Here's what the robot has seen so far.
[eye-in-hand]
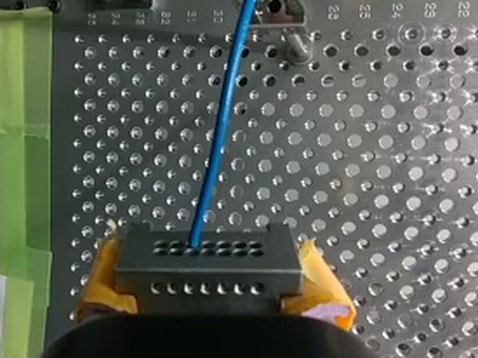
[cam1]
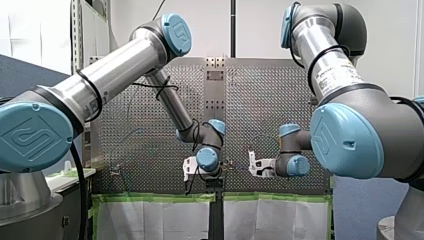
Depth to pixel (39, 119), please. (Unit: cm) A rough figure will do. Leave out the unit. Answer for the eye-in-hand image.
41
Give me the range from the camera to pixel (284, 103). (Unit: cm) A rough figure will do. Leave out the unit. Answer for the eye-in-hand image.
37
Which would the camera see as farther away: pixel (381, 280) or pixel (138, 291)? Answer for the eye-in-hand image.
pixel (381, 280)
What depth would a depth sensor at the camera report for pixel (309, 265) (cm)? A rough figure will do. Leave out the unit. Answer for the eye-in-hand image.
12
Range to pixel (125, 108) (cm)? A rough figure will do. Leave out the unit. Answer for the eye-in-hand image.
39
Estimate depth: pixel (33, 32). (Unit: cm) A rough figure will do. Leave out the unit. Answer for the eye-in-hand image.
41
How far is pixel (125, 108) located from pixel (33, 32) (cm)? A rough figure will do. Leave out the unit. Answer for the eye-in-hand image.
10
